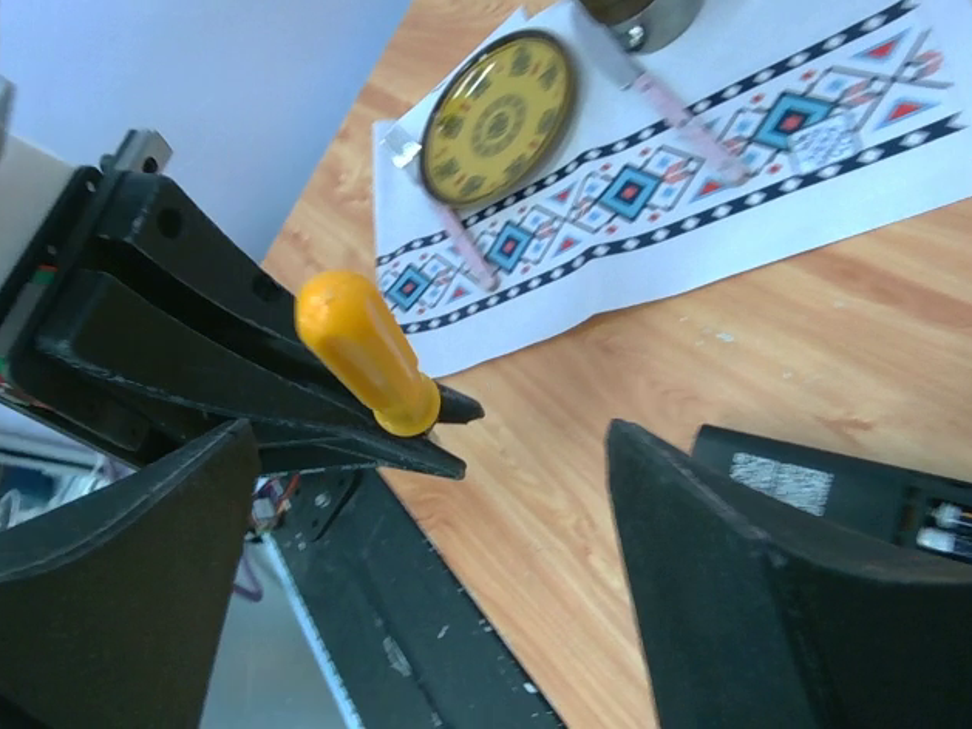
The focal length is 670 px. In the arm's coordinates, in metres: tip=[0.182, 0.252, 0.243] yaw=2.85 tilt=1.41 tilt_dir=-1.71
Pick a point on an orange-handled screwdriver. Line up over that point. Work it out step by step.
Orange-handled screwdriver: pixel (348, 328)
Spot straight below the gripper: (767, 565)
Error right in the image ≈ 0.015 m (measured parallel to the ground, though from here the point appears left of the landing spot)
Error up in the image ≈ 0.009 m
Image right, in the arm's axes = (cos(yaw), sin(yaw)) = (cos(2.85), sin(2.85)) = (-0.958, 0.287)
Image up, in the arm's axes = (-sin(yaw), cos(yaw)) = (-0.287, -0.958)
Move = error right × image right + error up × image up = 0.015 × (-0.958, 0.287) + 0.009 × (-0.287, -0.958) = (-0.017, -0.004) m
New position = tip + move = (0.182, 0.252) + (-0.017, -0.004) = (0.165, 0.248) m
Length of the move = √((-0.017)² + (-0.004)²) = 0.017 m
Already lined up (within 0.02 m)? 0.017 < 0.02, so yes
